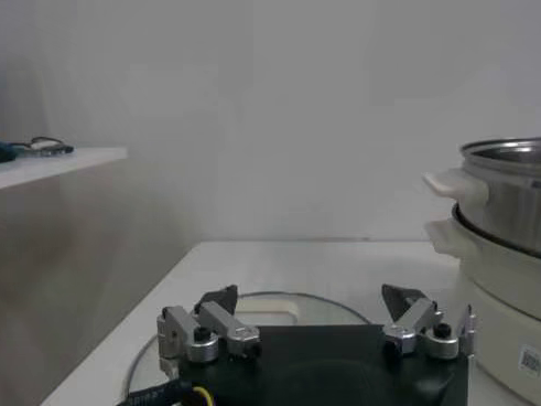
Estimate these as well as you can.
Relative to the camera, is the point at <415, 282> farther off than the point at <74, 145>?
no

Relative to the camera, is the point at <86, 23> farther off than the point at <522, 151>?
yes

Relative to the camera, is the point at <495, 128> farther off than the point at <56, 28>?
no

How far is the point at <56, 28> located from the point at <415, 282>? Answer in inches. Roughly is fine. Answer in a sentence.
It comes to 32 inches.

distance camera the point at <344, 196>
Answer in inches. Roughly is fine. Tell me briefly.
28 inches.

